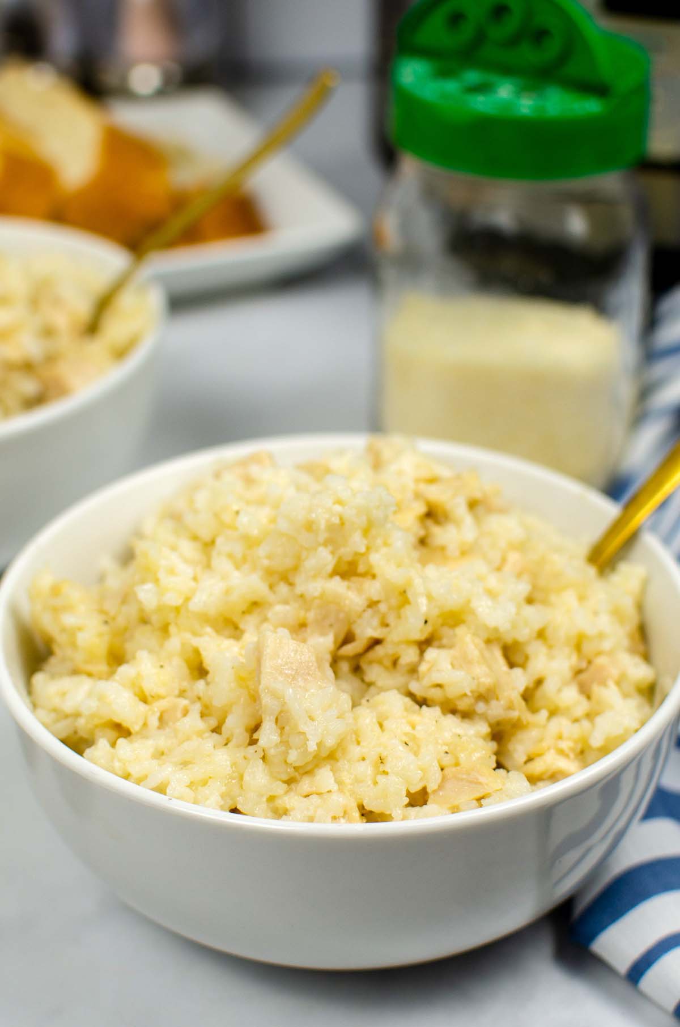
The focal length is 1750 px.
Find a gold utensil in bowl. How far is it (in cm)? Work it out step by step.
Pixel: (223, 185)
Edge pixels: (87, 327), (338, 76)
Size in the image = sqrt((338 - 87)^2 + (327 - 76)^2) = 355 px
Physical size: about 10.9 cm
Distance from the camera = focal length * physical size / size in the image = 1750 * 10.9 / 355 = 53.7 cm
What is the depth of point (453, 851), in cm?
37.6
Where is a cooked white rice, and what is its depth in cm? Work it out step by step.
Pixel: (345, 644)
Edge pixels: (47, 644), (643, 644)
Size in the image = 643 - 47 = 596 px
Physical size: about 14.0 cm
Distance from the camera = focal length * physical size / size in the image = 1750 * 14.0 / 596 = 41.1 cm
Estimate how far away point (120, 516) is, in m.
0.464
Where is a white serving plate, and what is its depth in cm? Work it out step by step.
Pixel: (273, 190)
Edge pixels: (152, 100), (308, 268)
Size in the image = sqrt((308 - 152)^2 + (268 - 100)^2) = 229 px
Physical size: about 9.6 cm
Distance from the camera = focal length * physical size / size in the image = 1750 * 9.6 / 229 = 73.4 cm
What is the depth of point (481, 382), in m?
0.554
